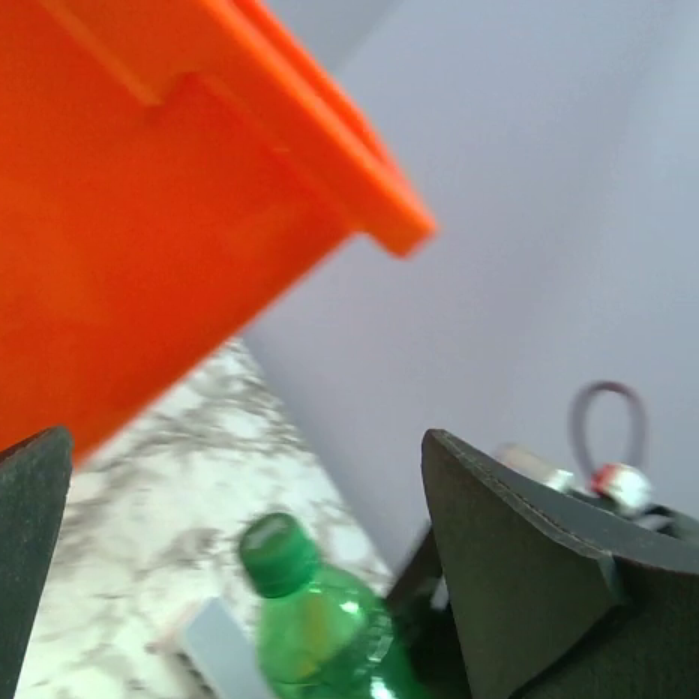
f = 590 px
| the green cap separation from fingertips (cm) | 10.0 |
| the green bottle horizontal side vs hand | right |
